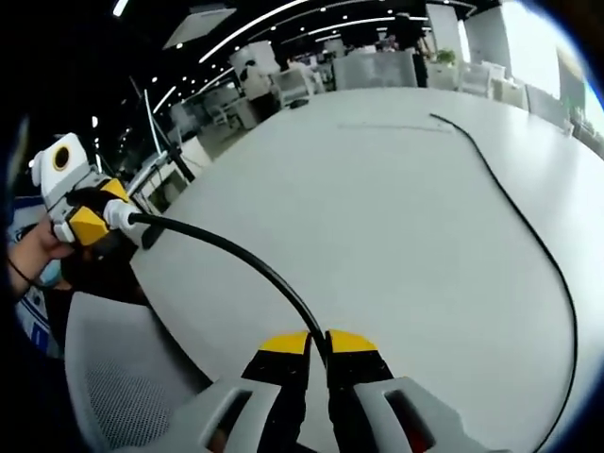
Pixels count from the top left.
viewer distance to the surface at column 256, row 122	332.6 centimeters
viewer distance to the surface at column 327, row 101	76.8 centimeters
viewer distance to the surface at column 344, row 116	54.2 centimeters
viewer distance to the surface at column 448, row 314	14.1 centimeters
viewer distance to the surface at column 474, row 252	16.7 centimeters
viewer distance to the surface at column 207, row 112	394.6 centimeters
